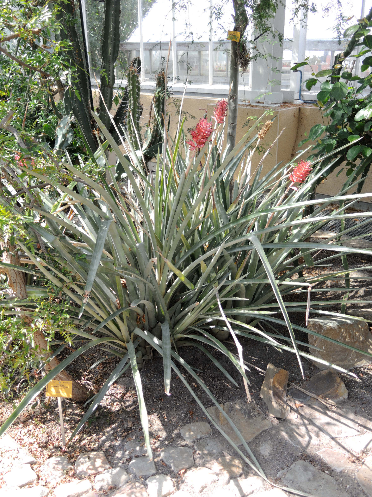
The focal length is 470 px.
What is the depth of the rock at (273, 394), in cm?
219.1
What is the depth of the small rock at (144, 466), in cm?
183.1
